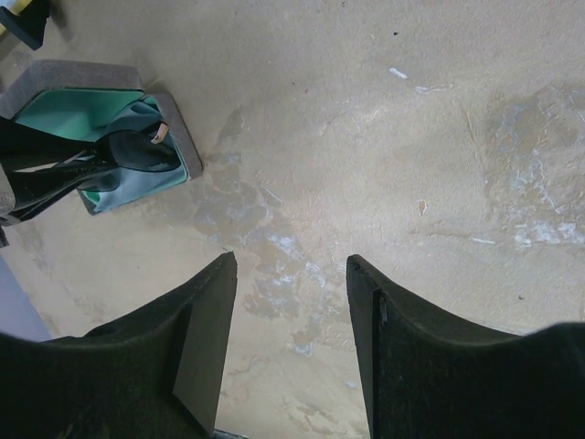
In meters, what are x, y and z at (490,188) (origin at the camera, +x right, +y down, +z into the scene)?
(0.098, -0.018, 0.182)

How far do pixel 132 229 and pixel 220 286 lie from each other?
27.0cm

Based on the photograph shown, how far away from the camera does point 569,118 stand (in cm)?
15.5

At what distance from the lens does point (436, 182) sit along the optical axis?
0.636 feet

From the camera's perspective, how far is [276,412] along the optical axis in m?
0.366

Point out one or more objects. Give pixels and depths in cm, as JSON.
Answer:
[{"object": "case", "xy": [174, 123], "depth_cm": 25.7}]

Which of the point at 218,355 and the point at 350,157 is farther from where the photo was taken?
the point at 350,157

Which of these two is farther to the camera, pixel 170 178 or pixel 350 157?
pixel 170 178

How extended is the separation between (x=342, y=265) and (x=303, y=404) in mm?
170

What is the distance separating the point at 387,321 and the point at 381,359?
12mm

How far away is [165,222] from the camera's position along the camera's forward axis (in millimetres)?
326

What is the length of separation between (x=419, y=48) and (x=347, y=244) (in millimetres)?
122

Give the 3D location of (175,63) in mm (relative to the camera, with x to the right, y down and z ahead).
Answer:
(-85, -112, 247)

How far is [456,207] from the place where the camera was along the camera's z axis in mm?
194

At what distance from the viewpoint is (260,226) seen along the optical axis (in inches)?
10.67

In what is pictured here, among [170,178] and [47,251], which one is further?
[47,251]

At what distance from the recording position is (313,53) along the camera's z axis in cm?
19.8

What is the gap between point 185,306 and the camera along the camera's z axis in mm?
91
